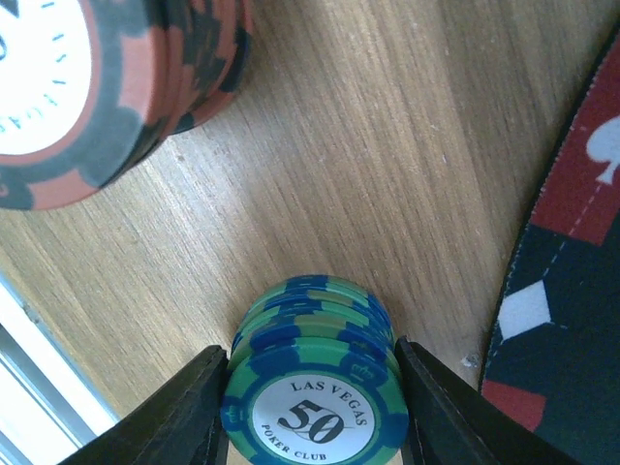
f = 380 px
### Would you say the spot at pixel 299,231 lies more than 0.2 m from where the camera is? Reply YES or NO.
NO

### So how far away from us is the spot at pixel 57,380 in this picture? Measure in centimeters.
11.4 cm

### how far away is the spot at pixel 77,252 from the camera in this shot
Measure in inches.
3.8 in

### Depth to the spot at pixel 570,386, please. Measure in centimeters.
9.8 cm

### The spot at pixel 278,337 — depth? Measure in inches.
3.1 in

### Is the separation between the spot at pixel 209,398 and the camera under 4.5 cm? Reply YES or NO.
NO

